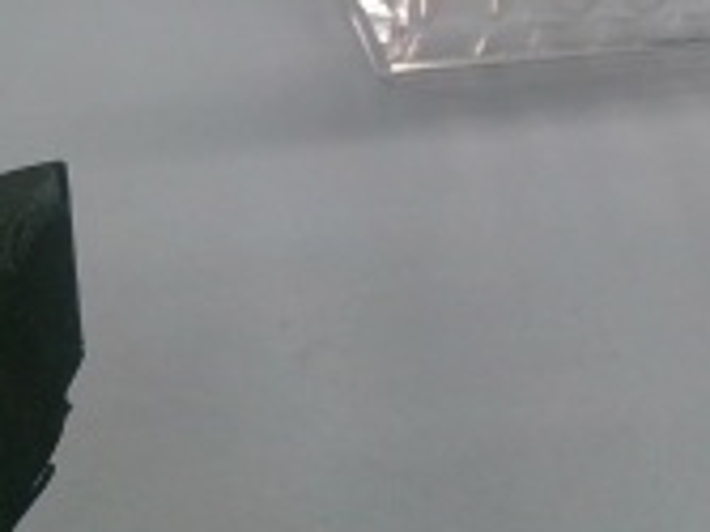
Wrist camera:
The spot at x=707, y=346 lies at roughly 218 millimetres from the camera.
The depth of the spot at x=427, y=61 is 269 millimetres.
Between the spot at x=516, y=189 and the spot at x=125, y=491, the lens is nearest to the spot at x=125, y=491.
The range from the camera to the spot at x=682, y=231 is 241 millimetres.
From where the picture was taken, the spot at x=278, y=87 is about 256 millimetres away.
Relative to the camera, the spot at x=252, y=121 sits at a depth of 246 millimetres.
